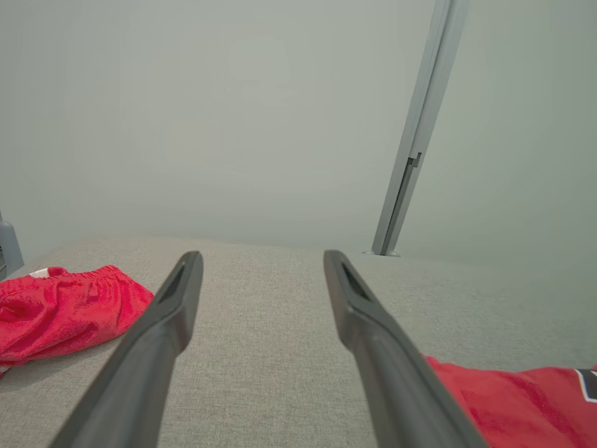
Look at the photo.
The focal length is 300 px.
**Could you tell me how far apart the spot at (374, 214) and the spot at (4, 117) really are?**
894 millimetres

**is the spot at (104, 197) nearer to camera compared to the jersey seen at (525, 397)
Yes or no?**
no

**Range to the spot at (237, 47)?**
621 millimetres

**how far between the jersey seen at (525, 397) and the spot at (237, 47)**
691 millimetres

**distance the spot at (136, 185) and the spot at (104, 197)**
92 millimetres

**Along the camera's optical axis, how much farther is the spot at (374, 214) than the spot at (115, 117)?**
149 millimetres

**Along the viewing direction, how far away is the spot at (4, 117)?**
615 millimetres

